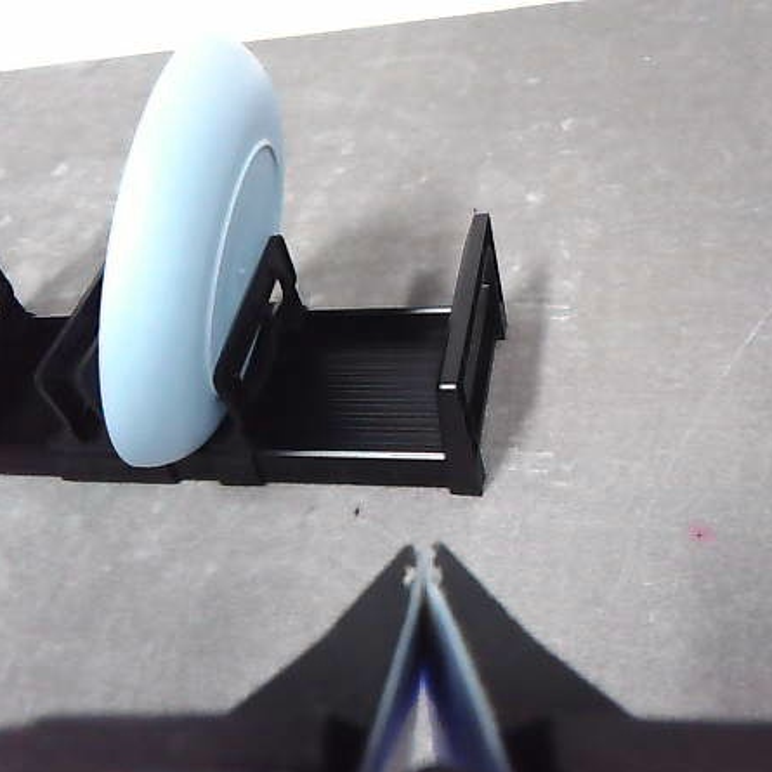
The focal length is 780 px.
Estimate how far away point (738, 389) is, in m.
0.387
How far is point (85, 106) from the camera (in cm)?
73.7
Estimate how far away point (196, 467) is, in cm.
40.7
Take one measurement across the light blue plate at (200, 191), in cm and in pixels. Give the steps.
Physical span ≈ 18.2 cm
Edge pixels: (142, 465), (235, 43)
Apparent span = √((235 - 142)² + (465 - 43)²) = 432 px
